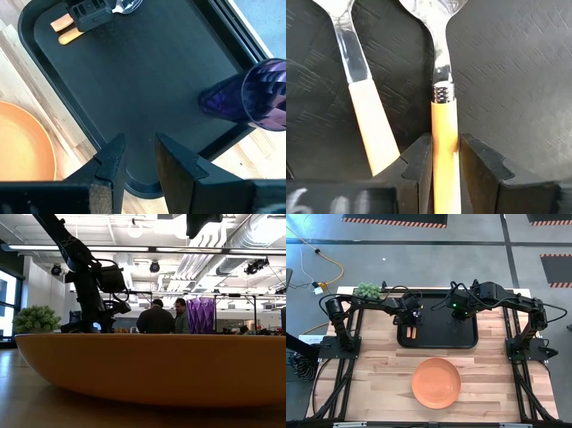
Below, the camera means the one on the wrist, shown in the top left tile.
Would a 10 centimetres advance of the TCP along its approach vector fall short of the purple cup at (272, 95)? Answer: yep
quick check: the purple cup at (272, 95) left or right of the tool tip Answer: right
